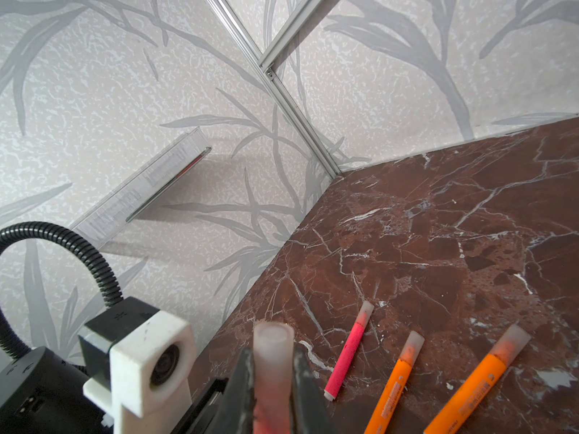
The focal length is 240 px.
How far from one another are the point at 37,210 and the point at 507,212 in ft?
2.77

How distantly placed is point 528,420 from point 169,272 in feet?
2.13

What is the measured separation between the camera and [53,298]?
1.620 feet

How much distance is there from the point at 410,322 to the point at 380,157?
49.7 cm

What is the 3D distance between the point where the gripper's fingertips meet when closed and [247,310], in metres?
0.53

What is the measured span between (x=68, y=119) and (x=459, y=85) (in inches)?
32.10

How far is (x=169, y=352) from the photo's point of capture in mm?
111

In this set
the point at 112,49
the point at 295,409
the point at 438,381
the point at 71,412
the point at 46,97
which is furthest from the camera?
the point at 112,49

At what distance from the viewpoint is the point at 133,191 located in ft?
1.64

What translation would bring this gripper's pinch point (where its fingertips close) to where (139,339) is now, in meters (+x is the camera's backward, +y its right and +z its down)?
(-0.012, -0.059, 0.001)

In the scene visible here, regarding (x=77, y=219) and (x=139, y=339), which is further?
(x=77, y=219)

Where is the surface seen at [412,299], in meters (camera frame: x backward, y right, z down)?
(-0.349, 0.166, 0.106)

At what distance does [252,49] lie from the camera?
704 millimetres

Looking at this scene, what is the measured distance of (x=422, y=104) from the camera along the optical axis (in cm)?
55.6

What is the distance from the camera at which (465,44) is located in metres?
0.45

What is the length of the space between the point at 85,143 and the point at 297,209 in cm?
58.8

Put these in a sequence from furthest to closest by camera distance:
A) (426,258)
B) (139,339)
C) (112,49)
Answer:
(112,49)
(426,258)
(139,339)

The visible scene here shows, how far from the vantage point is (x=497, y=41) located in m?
0.42

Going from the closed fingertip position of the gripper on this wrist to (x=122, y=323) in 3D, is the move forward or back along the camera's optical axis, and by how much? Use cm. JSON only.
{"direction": "forward", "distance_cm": 1.9}

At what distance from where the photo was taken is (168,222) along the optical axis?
2.016 ft

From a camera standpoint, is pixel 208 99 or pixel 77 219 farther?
pixel 208 99

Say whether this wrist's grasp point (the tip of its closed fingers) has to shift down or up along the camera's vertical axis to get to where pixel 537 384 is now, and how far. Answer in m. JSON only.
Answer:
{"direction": "down", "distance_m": 0.081}

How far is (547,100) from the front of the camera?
43.6cm

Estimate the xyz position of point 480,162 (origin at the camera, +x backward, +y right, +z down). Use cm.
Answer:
(-45.4, 32.7, -8.8)

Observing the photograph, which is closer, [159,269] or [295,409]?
[295,409]

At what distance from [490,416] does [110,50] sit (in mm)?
865

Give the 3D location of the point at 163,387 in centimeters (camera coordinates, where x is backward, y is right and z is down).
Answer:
(-11.1, -6.0, 7.6)
